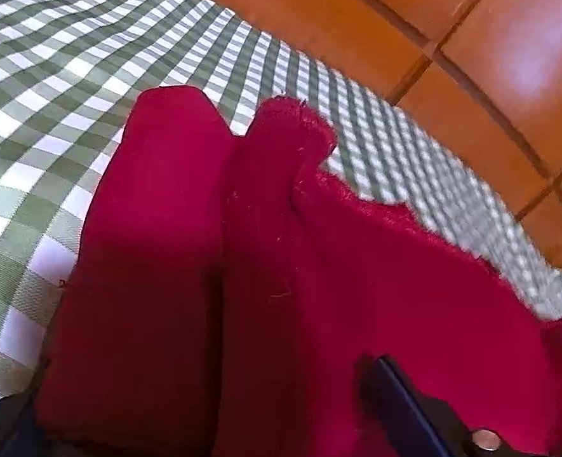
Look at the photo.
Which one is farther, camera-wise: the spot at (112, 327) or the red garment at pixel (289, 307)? I think the red garment at pixel (289, 307).
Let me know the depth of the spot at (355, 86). That's 51.3 centimetres.
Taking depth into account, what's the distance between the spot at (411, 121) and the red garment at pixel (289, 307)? 52.9 centimetres
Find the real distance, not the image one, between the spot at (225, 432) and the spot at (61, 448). 4.6 centimetres or so.
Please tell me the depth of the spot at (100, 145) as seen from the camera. That's 17.3 centimetres.
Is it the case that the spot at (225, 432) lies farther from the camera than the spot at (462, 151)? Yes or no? no
